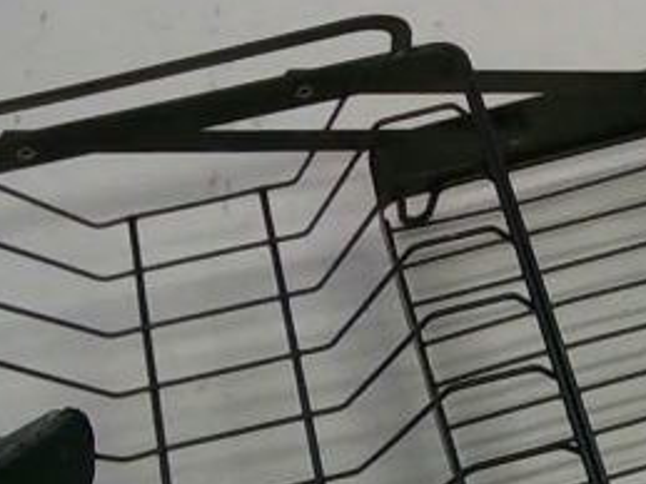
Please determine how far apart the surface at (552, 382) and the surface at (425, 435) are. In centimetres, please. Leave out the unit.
5.6
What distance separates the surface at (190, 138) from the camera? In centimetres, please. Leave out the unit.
34.5
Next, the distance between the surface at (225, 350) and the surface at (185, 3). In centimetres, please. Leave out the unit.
19.2
